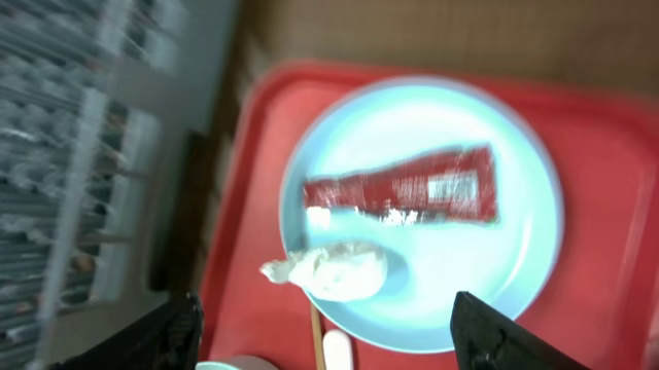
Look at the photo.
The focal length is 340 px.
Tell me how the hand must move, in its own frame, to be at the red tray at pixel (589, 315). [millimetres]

The fingertips need to go 164 mm to the right, 89 mm down and 83 mm forward.

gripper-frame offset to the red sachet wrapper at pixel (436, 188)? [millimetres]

In the gripper frame, the offset from the fingertips to the red sachet wrapper at pixel (436, 188) is 74 mm to the right, 26 mm down and 135 mm forward.

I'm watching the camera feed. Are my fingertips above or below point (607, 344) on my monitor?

The fingertips appear above point (607, 344) in the shot.

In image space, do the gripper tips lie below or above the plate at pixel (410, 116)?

In the picture, the gripper tips are below the plate at pixel (410, 116).

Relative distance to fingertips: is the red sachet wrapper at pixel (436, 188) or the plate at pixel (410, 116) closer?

The red sachet wrapper, it's closer.

